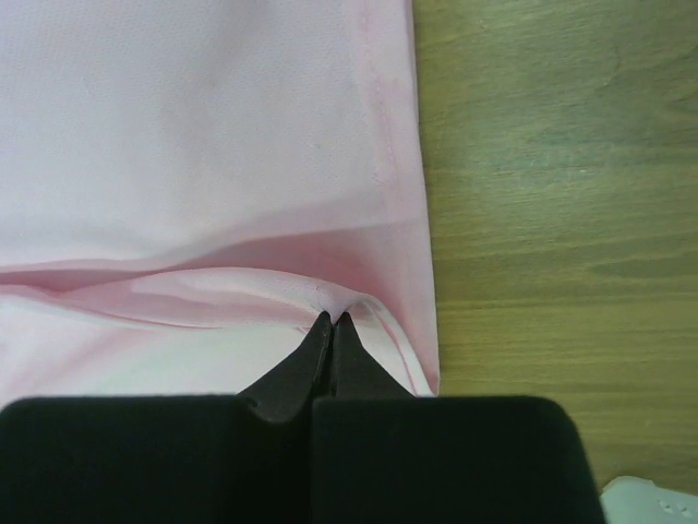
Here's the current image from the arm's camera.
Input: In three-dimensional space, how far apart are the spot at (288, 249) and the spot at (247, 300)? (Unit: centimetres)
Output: 3.4 cm.
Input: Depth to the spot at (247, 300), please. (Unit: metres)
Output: 0.199 m.
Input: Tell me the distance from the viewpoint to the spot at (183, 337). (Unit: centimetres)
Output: 21.8 cm.
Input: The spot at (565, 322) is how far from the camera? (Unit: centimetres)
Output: 19.2 cm.
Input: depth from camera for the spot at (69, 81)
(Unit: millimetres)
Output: 155 mm.
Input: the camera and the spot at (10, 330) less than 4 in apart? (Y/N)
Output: N.
